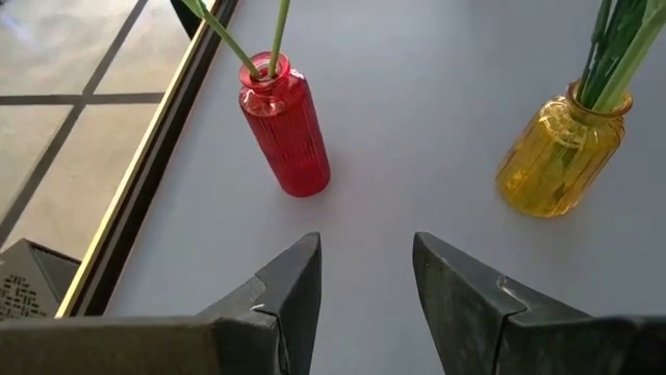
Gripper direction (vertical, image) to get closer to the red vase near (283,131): up.
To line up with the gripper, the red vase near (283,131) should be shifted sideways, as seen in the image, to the right.
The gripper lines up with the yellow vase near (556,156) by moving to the right.
